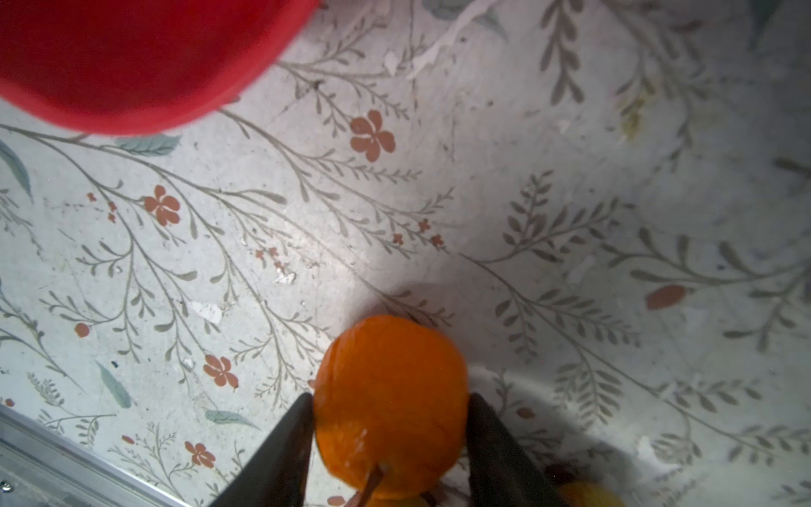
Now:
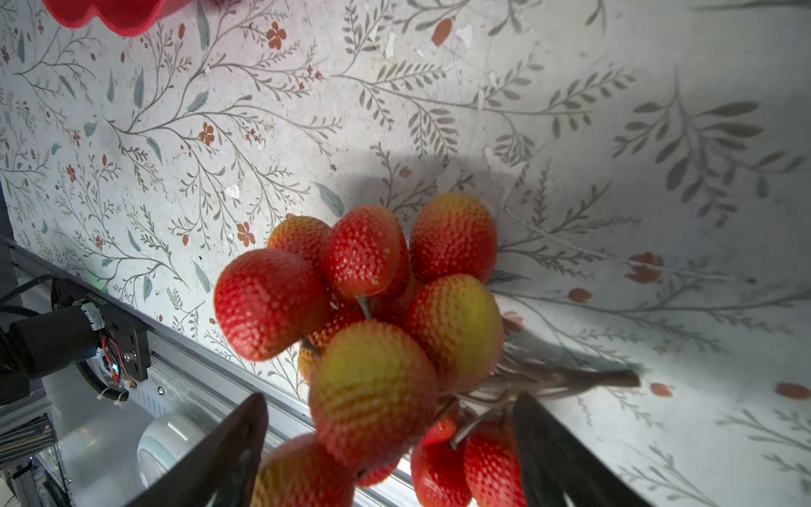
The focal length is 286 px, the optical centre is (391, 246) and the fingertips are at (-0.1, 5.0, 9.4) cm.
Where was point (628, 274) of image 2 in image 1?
out of view
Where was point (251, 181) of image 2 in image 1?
[250, 315]
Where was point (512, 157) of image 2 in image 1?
[670, 456]
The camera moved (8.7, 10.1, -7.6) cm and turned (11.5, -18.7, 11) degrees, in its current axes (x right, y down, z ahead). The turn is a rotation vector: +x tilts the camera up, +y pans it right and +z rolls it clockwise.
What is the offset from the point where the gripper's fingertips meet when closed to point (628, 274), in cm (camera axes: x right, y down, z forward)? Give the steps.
Match in image 1: out of view, so can't triangulate
Depth by eye ≈ 11.6 cm
Right of the camera = (x − centre x) × depth / focal length = (628 − 391) × 11.6 / 286 = 9.6 cm
Down from the camera = (y − centre y) × depth / focal length = (274 − 246) × 11.6 / 286 = 1.1 cm
From the fingertips = (right, down, depth) − fingertips = (9.6, 1.1, 11.6) − (-0.1, 5.0, 9.4) = (9.7, -3.9, 2.2) cm
Between the fingers? no
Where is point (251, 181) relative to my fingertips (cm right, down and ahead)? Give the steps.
Match in image 1: (250, 315)
Lens distortion: small
With the camera's turn undone = (250, 315) rotated by (-11.5, 18.7, -11) degrees = (367, 387)
Parallax in y = 387 − 181 = 206 px
Pixels from centre = 387 − 246 = 141 px
Depth = (focal length × move down − pixels from centre × move ahead) / parallax = (286 × 10.1 − 141 × (-7.6)) / 206 = (2888.6 − (-1071.6)) / 206 = 3960.2 / 206 = 19.2 cm
Right of the camera ≈ -9.4 cm
Down from the camera ≈ -4.1 cm
From the fingertips = (right, down, depth) − fingertips = (-9.4, -4.1, 19.2) − (-0.1, 5.0, 9.4) = (-9.3, -9.1, 9.8) cm
Between the fingers? no
